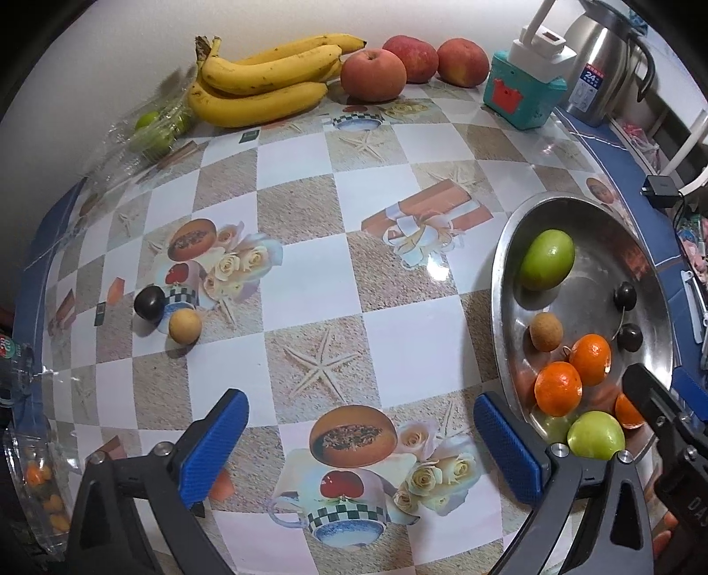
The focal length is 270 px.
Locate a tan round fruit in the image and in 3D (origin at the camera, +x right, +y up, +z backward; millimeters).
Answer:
(184, 326), at (-117, -10, -156)

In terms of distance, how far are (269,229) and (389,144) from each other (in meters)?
0.14

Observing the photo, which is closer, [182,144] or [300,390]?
[300,390]

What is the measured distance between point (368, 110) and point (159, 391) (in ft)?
1.08

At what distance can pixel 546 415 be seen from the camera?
14.8cm

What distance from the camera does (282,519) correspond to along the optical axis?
13.5 cm

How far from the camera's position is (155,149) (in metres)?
0.22

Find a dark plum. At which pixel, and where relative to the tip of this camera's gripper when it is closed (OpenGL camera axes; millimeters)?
(150, 304), offset (-158, 40, -32)

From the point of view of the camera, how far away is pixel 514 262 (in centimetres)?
16.2

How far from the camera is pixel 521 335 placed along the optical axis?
0.17 metres

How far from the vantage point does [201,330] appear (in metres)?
0.17

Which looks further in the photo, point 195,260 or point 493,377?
point 195,260

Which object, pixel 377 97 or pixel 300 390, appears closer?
pixel 300 390

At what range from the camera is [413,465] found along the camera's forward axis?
0.479 ft

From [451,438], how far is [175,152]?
0.41 meters

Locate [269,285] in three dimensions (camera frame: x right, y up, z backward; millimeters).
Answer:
(-62, 18, -183)

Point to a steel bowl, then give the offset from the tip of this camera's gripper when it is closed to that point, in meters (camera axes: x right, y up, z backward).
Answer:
[502,283], offset (0.085, 0.051, -0.013)

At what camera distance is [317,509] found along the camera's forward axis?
0.14 m

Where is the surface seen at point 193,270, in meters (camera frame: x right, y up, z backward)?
(-0.134, 0.033, -0.189)

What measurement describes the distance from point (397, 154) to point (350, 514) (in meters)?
0.28
